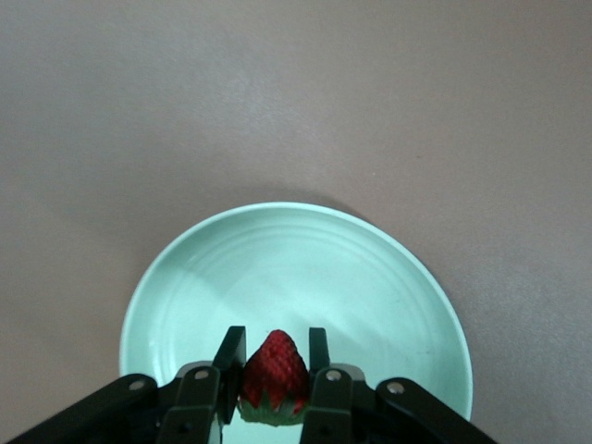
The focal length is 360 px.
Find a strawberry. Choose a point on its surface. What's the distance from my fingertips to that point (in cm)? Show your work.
Where the fingertips would meet: pixel (276, 361), depth ≈ 16.4 cm
Strawberry: pixel (275, 375), depth ≈ 13.5 cm
Ahead = object depth − fingertip depth = 13.5 − 16.4 = -2.9 cm
Right of the fingertips ≈ 0.1 cm
Down from the fingertips ≈ -0.6 cm
Straight-line distance = √(ahead² + right² + down²) = √((-2.9)² + 0.1² + (-0.6)²) = 3.0 cm
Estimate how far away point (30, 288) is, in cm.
24.9
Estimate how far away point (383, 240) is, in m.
0.19
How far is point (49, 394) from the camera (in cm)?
25.4
